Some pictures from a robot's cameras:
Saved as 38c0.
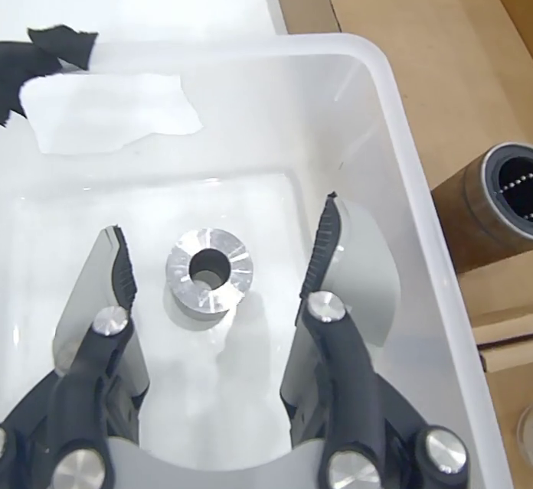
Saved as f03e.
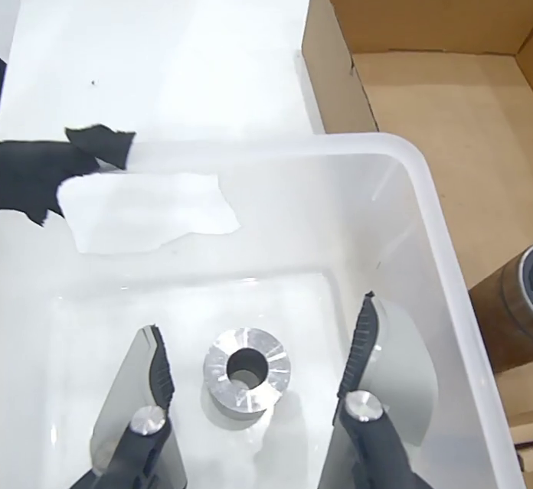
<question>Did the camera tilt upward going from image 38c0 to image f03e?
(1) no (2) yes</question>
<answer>(2) yes</answer>
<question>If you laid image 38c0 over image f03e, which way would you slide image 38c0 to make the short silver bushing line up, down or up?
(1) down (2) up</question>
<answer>(1) down</answer>
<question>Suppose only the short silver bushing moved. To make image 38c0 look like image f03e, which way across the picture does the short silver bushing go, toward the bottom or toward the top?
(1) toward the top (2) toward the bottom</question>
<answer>(2) toward the bottom</answer>
